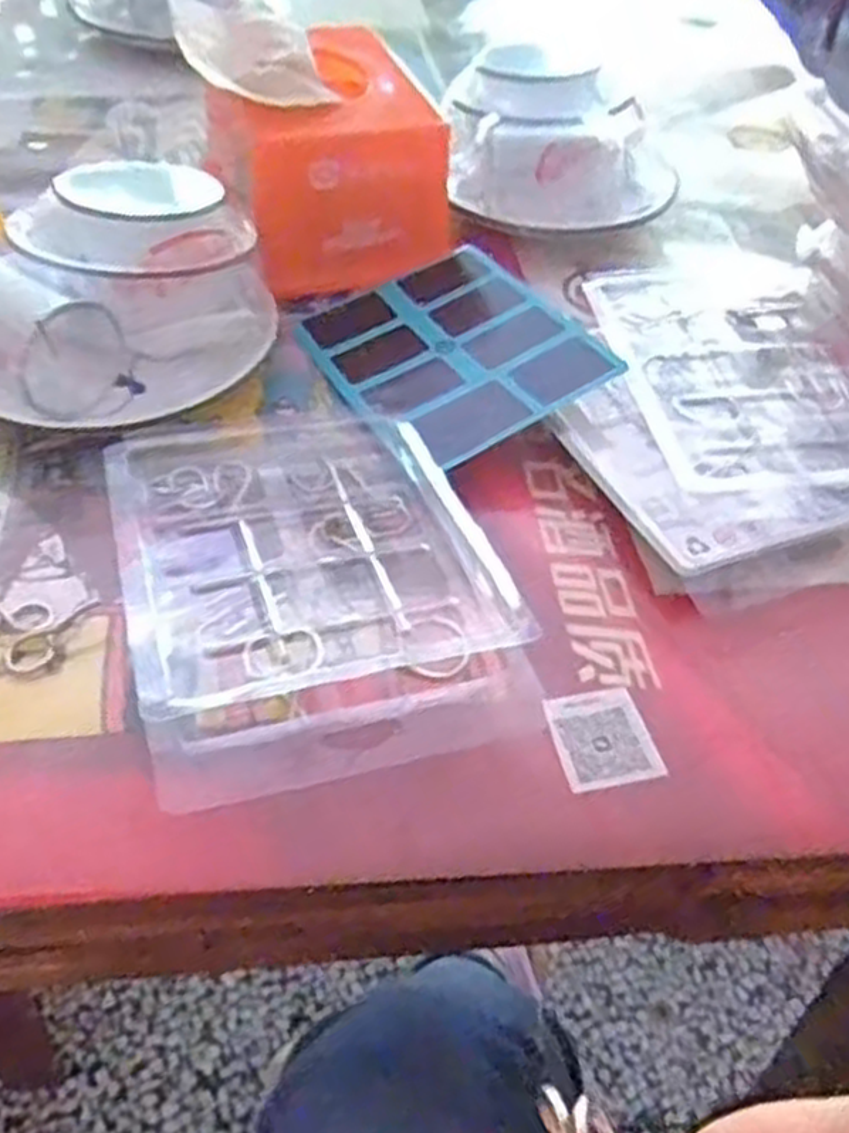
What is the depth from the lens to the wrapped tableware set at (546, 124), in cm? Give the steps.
Opposite edges: (447, 179), (678, 179)
Physical size parallel to the image plane ≈ 13.9 cm
Size in pixels = 678 − 447 = 231 px
Focal length ≈ 1010 px
Depth = focal length × physical size / size in pixels = 1010 × 13.9 / 231 = 60.8 cm
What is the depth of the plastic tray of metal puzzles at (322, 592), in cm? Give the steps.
Opposite edges: (135, 696), (538, 627)
Physical size parallel to the image plane ≈ 15.9 cm
Size in pixels = √((538 − 135)² + (696 − 627)²) = 409 px
Depth = focal length × physical size / size in pixels = 1010 × 15.9 / 409 = 39.3 cm
